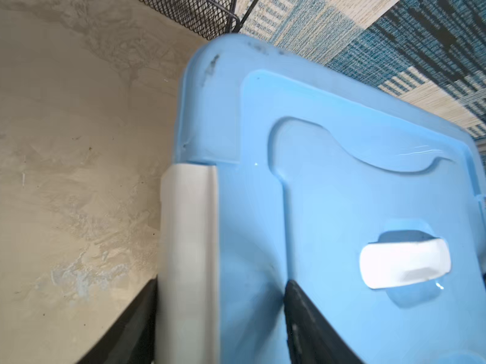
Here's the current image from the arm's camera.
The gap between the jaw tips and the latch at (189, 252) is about 31mm.
